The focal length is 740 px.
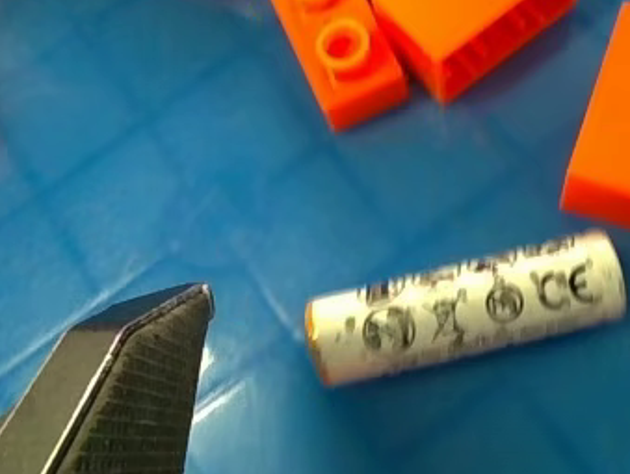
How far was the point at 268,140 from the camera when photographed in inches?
5.15

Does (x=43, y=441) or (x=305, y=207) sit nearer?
(x=43, y=441)

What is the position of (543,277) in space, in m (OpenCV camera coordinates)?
(0.032, 0.006, 0.102)

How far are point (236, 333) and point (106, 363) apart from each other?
1.96 inches

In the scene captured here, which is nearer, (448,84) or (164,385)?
(164,385)

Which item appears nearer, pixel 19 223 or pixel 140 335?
pixel 140 335

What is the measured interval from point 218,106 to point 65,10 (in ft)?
0.133

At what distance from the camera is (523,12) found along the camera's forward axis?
0.119m

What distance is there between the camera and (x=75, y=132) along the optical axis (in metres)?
0.139

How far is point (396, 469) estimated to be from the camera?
0.352 ft

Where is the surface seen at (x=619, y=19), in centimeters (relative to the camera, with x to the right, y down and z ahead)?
(4.7, -3.4, 11.2)

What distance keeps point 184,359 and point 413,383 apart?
0.127ft

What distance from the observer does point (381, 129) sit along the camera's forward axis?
0.128m

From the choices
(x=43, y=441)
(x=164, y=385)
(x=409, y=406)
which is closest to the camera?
(x=43, y=441)

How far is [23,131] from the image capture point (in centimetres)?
14.1

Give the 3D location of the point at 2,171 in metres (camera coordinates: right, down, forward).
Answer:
(-0.057, -0.012, 0.138)

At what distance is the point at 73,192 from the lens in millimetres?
134

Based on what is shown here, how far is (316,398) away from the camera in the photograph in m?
0.113

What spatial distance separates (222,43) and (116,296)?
5.1 cm

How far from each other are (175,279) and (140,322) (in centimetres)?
4.6

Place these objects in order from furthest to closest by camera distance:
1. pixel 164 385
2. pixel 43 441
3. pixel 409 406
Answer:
pixel 409 406 > pixel 164 385 > pixel 43 441

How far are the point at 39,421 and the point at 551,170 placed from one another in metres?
0.088

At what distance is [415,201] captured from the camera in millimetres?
122
